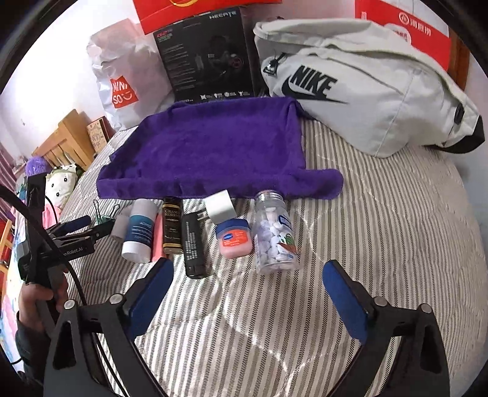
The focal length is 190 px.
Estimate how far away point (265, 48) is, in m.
0.272
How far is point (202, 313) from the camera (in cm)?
15.8
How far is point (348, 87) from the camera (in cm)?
19.2
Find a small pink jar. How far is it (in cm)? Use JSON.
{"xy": [232, 233], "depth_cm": 18.4}
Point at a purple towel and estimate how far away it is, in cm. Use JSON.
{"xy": [243, 146], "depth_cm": 27.9}
